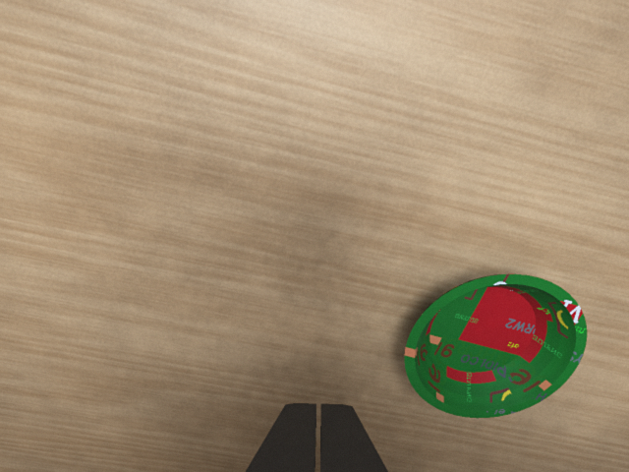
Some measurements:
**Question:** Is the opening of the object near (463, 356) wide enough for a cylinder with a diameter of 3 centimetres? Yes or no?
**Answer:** Yes.

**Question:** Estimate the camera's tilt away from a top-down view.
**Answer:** 25 degrees.

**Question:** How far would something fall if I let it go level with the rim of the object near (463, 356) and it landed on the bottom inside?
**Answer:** 1 centimetre.

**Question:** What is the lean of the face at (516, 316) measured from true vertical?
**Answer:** 90 degrees.

